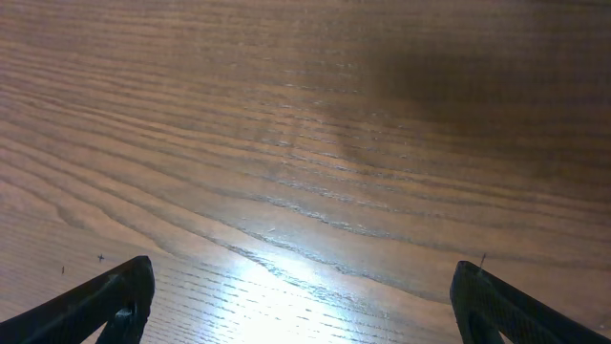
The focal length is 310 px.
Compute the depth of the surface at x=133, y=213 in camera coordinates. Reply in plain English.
About 227 millimetres.
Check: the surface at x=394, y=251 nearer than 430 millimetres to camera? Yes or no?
Yes
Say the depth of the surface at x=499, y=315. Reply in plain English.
I'd say 75 millimetres.
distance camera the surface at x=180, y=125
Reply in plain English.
Approximately 218 millimetres.
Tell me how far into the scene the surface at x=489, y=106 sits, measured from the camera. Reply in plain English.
About 173 millimetres from the camera.
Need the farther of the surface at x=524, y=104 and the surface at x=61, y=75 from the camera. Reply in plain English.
The surface at x=61, y=75 is more distant.
